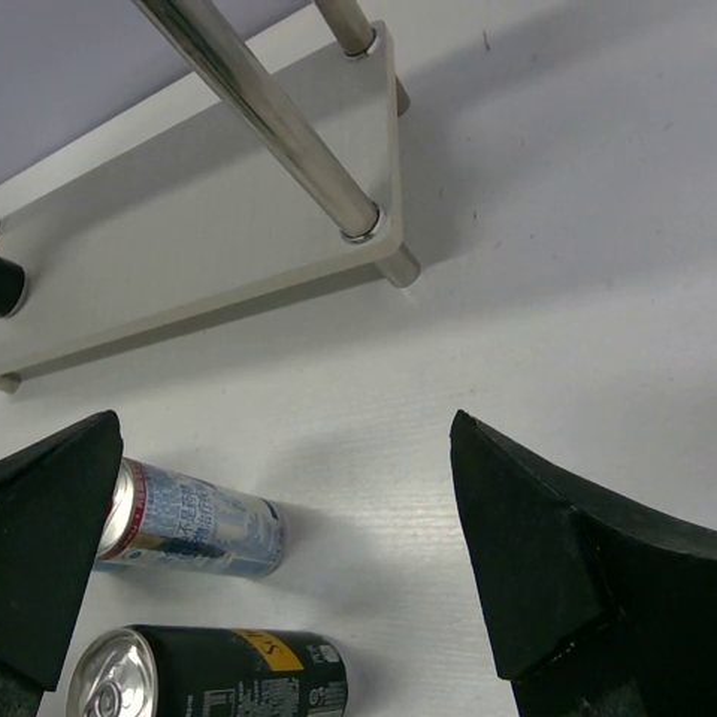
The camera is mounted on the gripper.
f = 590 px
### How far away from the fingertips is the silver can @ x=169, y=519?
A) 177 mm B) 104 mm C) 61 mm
A

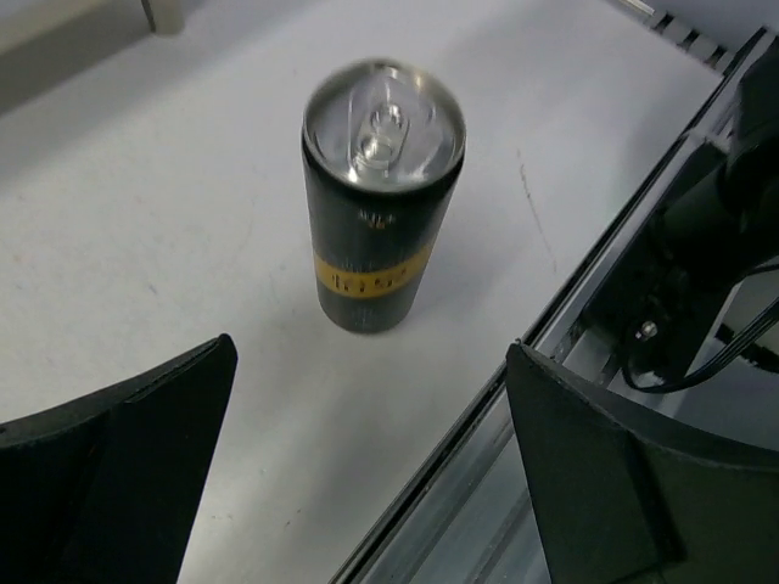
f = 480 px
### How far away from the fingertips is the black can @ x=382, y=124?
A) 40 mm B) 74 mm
B

